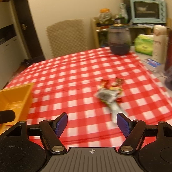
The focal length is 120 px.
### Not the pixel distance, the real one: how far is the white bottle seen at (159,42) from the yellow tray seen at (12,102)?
28.7 inches

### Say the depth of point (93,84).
18.1 inches

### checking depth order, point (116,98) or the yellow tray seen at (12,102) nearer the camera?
Point (116,98)

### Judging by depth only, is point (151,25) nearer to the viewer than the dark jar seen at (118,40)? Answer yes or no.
No

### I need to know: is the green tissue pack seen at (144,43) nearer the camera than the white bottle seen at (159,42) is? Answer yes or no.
No

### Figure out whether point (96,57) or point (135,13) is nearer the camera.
Point (96,57)

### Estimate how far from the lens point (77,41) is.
49.5 inches

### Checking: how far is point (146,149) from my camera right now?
2.0 inches

